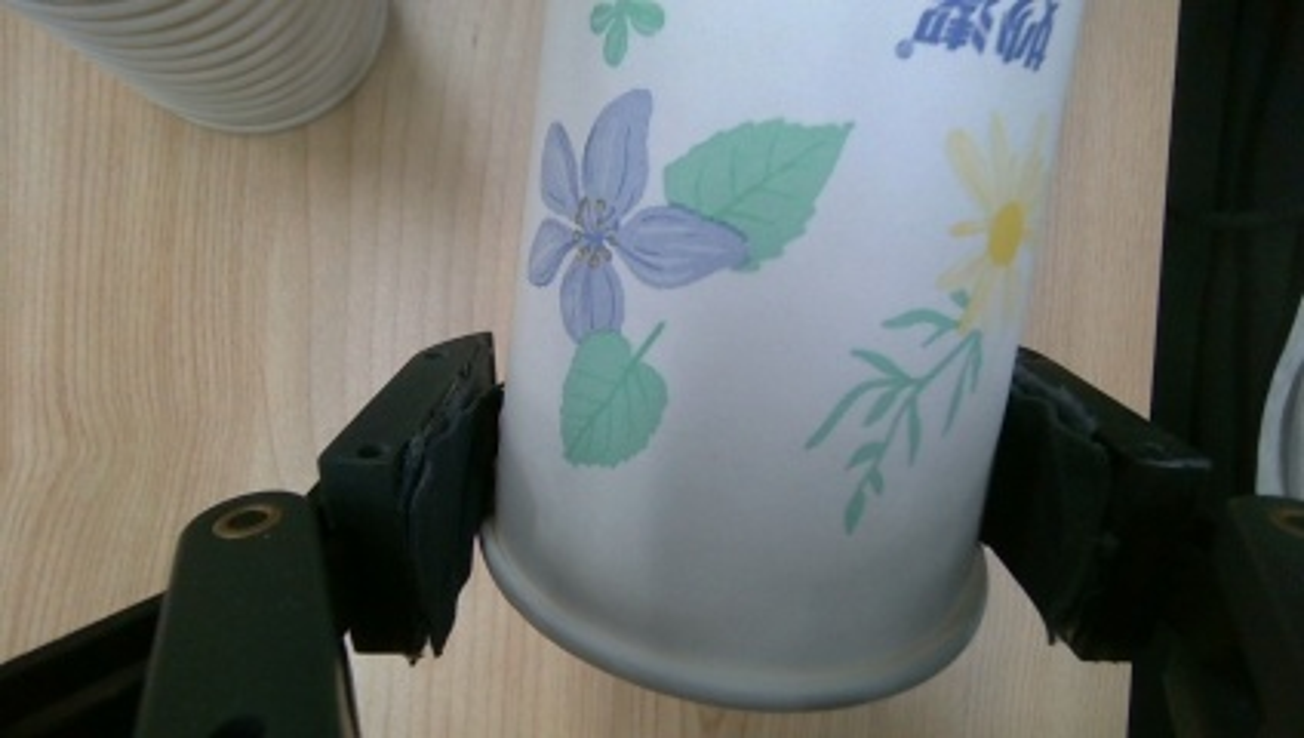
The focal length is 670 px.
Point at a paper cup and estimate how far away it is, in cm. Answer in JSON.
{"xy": [795, 149], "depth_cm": 4.9}
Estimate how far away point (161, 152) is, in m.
0.178
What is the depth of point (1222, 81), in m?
0.210
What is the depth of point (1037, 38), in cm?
5.2
